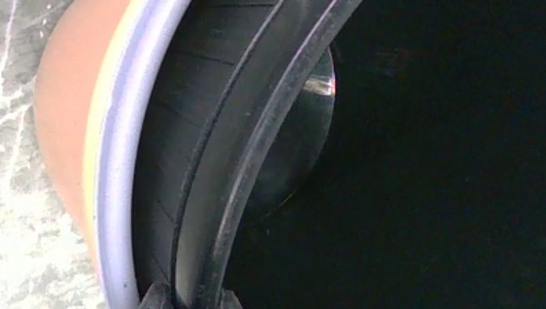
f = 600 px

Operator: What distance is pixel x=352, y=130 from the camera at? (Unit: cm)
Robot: 32.3 cm.
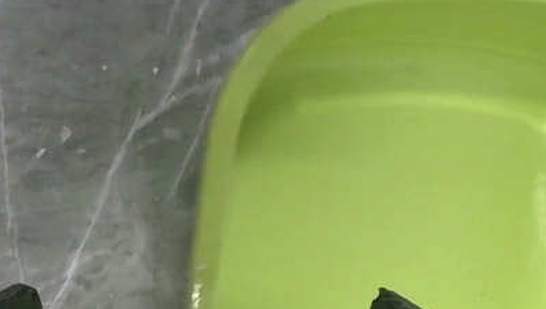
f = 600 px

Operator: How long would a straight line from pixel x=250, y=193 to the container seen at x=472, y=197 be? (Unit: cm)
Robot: 13.0 cm.
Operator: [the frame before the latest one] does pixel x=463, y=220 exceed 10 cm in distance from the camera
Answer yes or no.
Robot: Yes.
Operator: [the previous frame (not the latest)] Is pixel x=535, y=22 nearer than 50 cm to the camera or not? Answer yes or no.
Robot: Yes.
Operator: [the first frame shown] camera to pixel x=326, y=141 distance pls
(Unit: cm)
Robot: 32.5 cm.
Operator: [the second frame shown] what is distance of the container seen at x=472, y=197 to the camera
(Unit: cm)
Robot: 33.5 cm.
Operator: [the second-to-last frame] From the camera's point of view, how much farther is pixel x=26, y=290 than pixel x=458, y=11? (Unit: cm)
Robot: 12.7 cm.
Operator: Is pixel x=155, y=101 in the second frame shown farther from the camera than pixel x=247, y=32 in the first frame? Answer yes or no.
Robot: Yes.
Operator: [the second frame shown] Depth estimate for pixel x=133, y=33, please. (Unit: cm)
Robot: 26.4 cm.
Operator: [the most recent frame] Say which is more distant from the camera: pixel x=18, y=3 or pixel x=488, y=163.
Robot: Pixel x=488, y=163.
